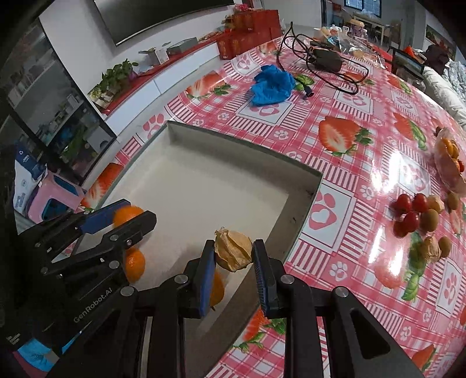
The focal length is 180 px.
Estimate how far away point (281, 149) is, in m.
0.21
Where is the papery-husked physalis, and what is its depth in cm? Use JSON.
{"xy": [233, 253], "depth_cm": 10.6}
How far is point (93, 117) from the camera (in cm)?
92.2
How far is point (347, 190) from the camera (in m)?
0.17
